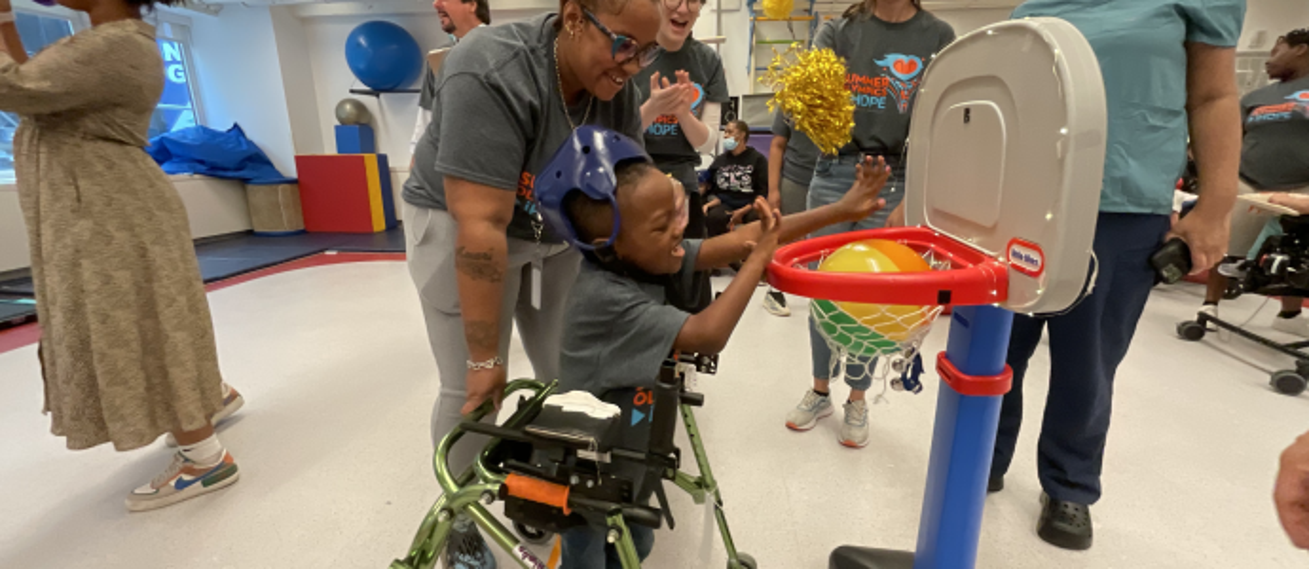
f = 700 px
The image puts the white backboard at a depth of 935 mm.
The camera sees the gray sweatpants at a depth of 1421 mm.
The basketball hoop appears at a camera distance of 937 mm.
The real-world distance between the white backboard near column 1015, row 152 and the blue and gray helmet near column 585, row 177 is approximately 599 mm.
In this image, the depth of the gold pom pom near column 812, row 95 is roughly 1612 mm.
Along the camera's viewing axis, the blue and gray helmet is 1043 mm out.
